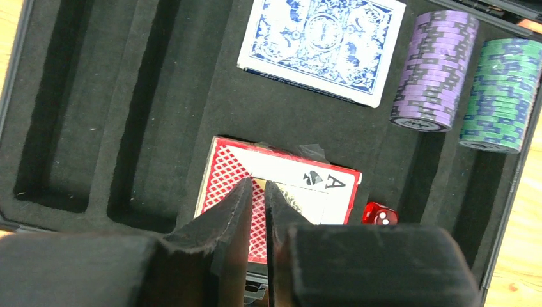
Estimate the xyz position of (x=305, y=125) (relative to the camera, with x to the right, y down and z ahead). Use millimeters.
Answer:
(23, -16, 170)

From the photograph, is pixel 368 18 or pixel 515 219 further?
pixel 515 219

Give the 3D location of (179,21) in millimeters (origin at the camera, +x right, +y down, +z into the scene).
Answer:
(-58, -85, 178)

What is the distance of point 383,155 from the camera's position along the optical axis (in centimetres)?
19.9

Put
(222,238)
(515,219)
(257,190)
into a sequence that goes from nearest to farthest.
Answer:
(222,238), (257,190), (515,219)

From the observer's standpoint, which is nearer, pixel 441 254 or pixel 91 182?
pixel 441 254

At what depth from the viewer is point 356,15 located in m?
0.164

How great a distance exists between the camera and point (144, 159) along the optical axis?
0.181m

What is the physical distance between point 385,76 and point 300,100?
55 mm

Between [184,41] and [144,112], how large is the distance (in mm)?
53

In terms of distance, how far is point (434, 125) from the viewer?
0.566ft

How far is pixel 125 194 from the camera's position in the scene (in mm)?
176

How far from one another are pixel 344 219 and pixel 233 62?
116mm

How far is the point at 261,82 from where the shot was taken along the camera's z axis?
0.165 meters

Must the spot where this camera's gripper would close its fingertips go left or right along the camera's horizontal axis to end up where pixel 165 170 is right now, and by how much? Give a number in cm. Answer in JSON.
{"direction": "left", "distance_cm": 6.3}

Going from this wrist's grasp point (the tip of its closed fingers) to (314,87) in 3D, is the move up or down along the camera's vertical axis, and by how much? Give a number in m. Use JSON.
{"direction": "up", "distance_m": 0.057}

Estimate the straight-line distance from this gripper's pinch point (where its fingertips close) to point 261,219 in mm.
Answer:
22

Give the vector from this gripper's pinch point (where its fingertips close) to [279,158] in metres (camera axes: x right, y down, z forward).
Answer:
(0.012, -0.014, 0.005)

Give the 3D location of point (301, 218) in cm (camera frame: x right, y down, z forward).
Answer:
(1.1, 2.2, 9.2)

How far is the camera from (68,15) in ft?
0.523

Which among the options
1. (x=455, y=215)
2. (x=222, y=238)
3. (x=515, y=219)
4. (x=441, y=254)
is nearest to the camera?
(x=441, y=254)

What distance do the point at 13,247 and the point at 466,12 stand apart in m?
0.241

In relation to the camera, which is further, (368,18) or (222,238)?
(368,18)

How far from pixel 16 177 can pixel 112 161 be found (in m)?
0.053

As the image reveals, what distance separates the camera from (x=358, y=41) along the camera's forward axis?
165 millimetres

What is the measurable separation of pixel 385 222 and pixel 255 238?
0.091m

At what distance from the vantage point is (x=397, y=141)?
0.200 meters
